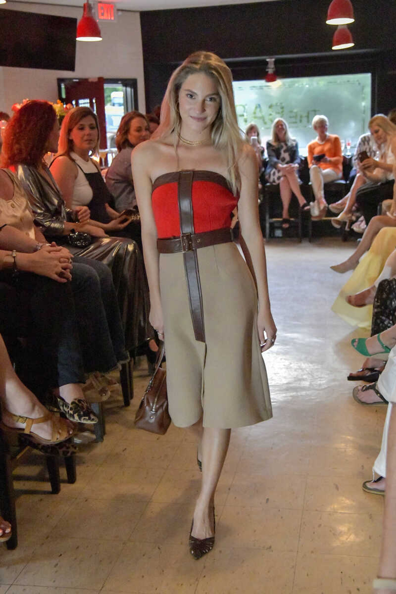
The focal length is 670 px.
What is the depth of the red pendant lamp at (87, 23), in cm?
644.1
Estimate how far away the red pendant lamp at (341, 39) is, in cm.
730.1
